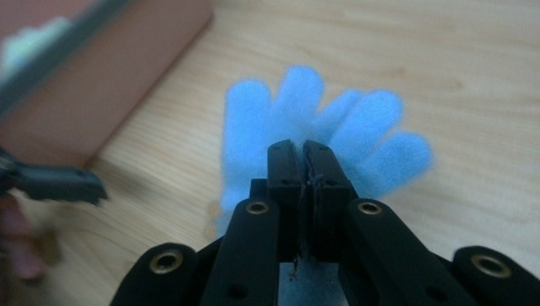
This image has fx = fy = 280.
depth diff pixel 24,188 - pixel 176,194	-5 cm.
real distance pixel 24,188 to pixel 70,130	6 cm.
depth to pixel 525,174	17 cm.
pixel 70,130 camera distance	20 cm.
